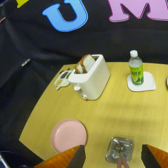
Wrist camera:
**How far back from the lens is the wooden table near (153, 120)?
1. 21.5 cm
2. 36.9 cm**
2.

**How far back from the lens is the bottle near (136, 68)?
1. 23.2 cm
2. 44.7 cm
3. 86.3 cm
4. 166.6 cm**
2.

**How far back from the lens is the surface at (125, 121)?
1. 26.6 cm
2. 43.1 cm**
2.

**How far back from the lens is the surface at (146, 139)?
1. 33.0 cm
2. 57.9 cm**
1.

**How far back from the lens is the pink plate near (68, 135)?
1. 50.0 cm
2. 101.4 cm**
1.

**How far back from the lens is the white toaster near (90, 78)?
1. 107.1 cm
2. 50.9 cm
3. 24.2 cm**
2.

